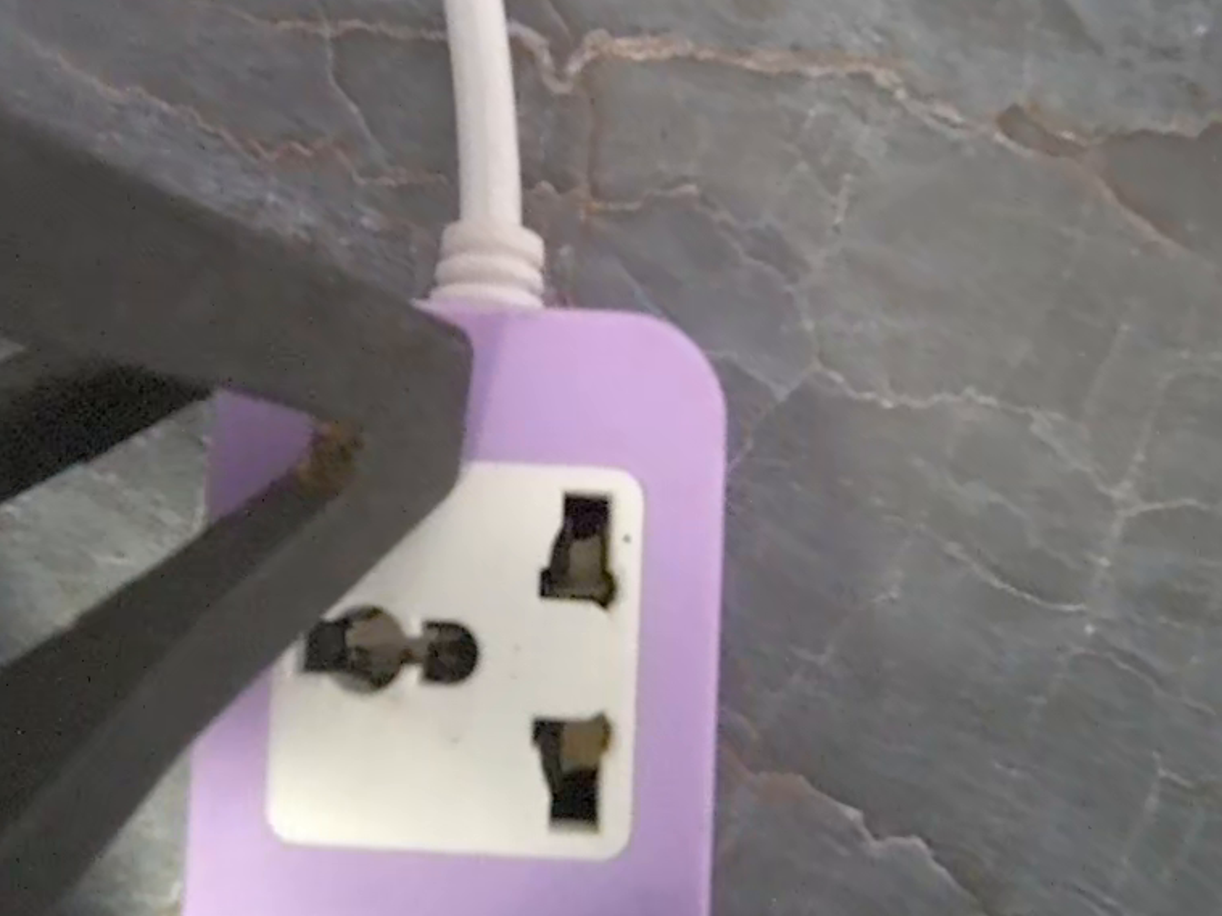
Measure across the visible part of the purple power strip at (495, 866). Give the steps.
Real span: about 4.8 cm
Opposite edges: (188, 846), (708, 881)
Span in pixels = sqrt((708 - 188)^2 + (881 - 846)^2) = 521 px
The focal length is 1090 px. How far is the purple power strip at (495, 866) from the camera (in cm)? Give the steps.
Depth = focal length * real span / span in pixels = 1090 * 4.8 / 521 = 10.0 cm
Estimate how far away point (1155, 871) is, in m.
0.130
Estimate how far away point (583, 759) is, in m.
0.100
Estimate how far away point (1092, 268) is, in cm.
13.5
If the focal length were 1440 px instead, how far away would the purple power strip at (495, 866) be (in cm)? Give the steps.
Depth = focal length * real span / span in pixels = 1440 * 4.8 / 521 = 13.3 cm
